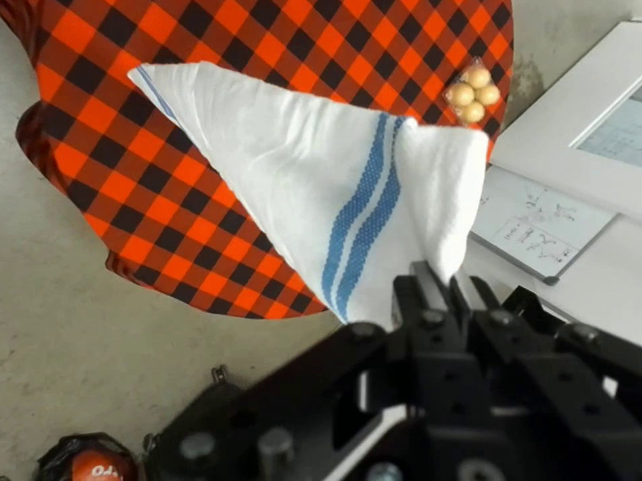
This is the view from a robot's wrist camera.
**Which of the spot at pixel (211, 308) and the spot at pixel (242, 450) is the camera farther from?
1: the spot at pixel (211, 308)
2: the spot at pixel (242, 450)**
1

**How far into the scene is the spot at pixel (442, 161), counting from the camera?
1: 22.0cm
2: 15.6cm
3: 31.1cm
4: 11.0cm**
2

**Is the gap between the camera and the spot at pixel (200, 339) smaller than 96cm?
1: Yes
2: No**
2

**Depth estimate for the spot at pixel (126, 352), please.
1: 174.6cm
2: 329.3cm**
1

**Range to the spot at pixel (460, 123)?
1: 214.8cm
2: 103.3cm
3: 446.4cm**
2

**What distance is the spot at pixel (508, 172) from the camera at?
1: 62.6cm
2: 155.2cm
3: 244.5cm
4: 98.6cm**
3

**Q: distance between the spot at pixel (460, 123) and the spot at pixel (200, 339)?
1: 127.6cm
2: 61.0cm**
1

